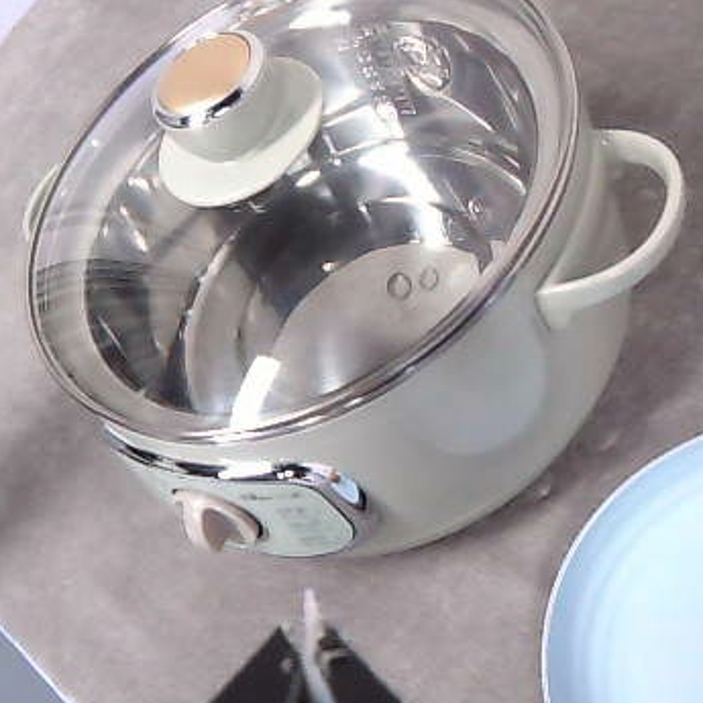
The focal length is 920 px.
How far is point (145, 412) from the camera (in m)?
0.363
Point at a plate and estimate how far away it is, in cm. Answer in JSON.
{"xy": [659, 638], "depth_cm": 36.1}
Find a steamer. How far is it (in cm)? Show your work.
Position in the image: (453, 422)
Endpoints: (128, 462), (570, 60)
Size in pixels = sqrt((570 - 128)^2 + (462 - 60)^2) = 597 px
Real size: about 22.4 cm
Distance from the camera = focal length * real size / size in pixels = 920 * 22.4 / 597 = 34.5 cm
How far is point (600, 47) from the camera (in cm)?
51.5
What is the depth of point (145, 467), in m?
0.373
